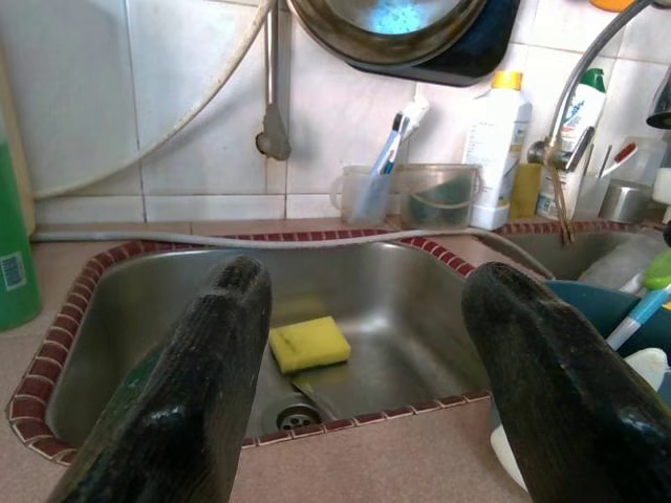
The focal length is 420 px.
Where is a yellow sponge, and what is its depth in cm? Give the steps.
Position in the image: (306, 345)
Opposite edges: (272, 352), (343, 337)
Apparent size = sqrt((343 - 272)^2 + (352 - 337)^2) = 73 px
Physical size: about 9.6 cm
Distance = focal length * physical size / apparent size = 420 * 9.6 / 73 = 55.2 cm
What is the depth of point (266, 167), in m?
0.590
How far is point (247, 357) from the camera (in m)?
0.080
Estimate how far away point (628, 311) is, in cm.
21.9
